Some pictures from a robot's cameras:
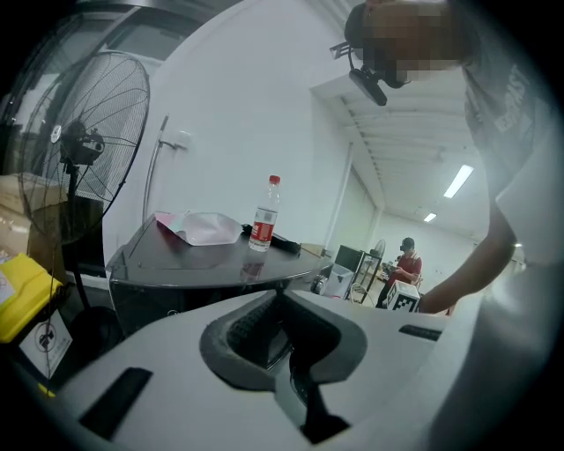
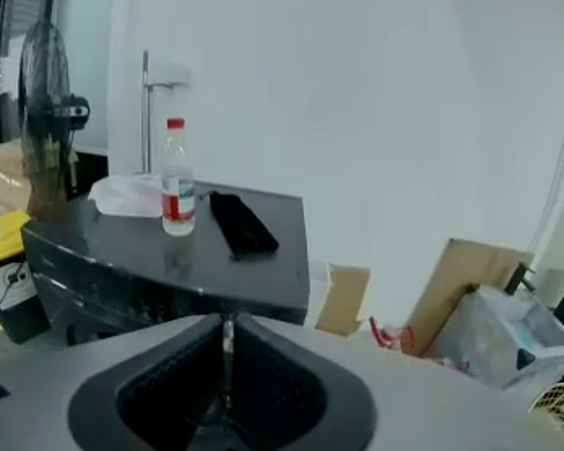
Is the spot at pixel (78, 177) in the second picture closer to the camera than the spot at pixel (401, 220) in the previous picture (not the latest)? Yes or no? yes
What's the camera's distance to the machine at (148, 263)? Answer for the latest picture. 1.2 ft
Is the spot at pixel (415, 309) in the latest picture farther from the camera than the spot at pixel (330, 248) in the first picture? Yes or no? no
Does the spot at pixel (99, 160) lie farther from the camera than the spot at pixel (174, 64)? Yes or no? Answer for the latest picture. yes
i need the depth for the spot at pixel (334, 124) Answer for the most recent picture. 3.1 ft
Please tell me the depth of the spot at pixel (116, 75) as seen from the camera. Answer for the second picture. 2.7 ft
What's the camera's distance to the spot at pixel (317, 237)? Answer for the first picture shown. 6.0 ft
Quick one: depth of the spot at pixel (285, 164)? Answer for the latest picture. 3.3 ft
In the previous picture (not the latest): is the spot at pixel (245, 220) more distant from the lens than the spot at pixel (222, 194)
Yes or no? yes
